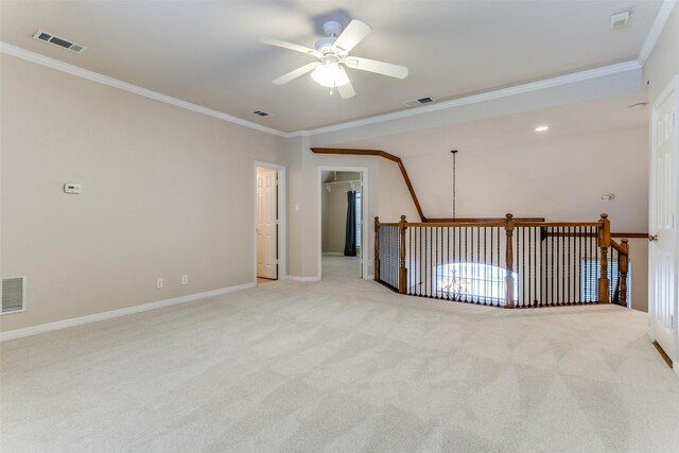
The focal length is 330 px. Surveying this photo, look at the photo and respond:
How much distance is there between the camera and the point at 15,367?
8.04 feet

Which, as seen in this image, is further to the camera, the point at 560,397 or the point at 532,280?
the point at 532,280

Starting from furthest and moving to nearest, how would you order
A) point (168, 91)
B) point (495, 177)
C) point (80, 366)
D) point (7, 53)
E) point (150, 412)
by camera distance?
point (495, 177)
point (168, 91)
point (7, 53)
point (80, 366)
point (150, 412)

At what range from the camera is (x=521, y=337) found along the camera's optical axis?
9.91 feet

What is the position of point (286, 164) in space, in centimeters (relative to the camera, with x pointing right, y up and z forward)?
(-96, 112, 598)

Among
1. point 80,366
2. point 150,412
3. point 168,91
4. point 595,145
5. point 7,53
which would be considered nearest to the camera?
point 150,412

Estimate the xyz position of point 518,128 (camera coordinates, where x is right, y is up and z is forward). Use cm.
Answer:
(246, 135, 453)

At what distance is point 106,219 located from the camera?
370cm

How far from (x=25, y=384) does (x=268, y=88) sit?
3444 mm

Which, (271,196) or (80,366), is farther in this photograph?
(271,196)

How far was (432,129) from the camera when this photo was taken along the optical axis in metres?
4.65

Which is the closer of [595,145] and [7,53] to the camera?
[7,53]

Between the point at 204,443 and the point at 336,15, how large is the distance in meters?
2.91

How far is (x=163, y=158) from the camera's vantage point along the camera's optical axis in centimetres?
423

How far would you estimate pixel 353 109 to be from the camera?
4.67m

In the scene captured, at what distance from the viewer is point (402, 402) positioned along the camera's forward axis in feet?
6.43

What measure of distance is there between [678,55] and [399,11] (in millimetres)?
1960

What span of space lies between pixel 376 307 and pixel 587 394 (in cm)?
234

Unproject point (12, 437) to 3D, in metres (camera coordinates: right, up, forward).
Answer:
(-1.64, -1.06, 1.65)

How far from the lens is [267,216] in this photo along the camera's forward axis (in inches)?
242

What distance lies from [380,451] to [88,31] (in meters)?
3.75

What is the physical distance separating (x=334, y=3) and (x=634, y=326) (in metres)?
4.06

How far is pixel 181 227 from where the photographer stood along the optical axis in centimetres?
444
